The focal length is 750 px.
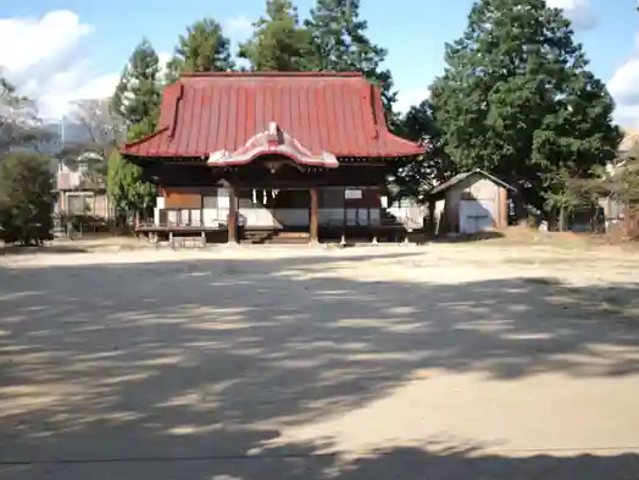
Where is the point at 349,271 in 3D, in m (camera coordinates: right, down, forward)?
(0.68, 0.71, 16.86)

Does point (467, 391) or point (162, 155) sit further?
point (162, 155)

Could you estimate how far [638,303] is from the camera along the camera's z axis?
11230 millimetres

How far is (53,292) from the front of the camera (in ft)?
42.0

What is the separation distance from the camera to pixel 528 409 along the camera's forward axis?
542 centimetres

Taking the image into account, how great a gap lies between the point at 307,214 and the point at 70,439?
26.3m

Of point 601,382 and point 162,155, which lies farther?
point 162,155

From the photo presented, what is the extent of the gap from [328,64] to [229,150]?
529 inches

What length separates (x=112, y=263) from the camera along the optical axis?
1984 cm

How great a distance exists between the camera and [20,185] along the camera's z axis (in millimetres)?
28354

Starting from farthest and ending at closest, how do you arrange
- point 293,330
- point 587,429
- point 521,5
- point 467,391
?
point 521,5, point 293,330, point 467,391, point 587,429

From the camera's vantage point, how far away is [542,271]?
55.6 ft

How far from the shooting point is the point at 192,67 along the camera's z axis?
4347 cm

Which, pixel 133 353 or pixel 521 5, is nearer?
pixel 133 353

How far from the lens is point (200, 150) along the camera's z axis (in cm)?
3004

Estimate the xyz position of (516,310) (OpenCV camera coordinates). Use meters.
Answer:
(2.76, 0.99, 10.43)

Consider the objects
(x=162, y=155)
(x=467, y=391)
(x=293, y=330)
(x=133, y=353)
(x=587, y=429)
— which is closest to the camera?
(x=587, y=429)

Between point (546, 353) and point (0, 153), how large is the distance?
126 ft

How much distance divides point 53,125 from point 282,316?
46.7 metres

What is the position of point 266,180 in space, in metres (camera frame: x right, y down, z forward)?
(-2.05, -2.32, 29.11)

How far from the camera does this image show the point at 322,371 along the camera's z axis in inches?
265

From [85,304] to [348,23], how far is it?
108 ft

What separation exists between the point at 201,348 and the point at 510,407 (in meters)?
3.47
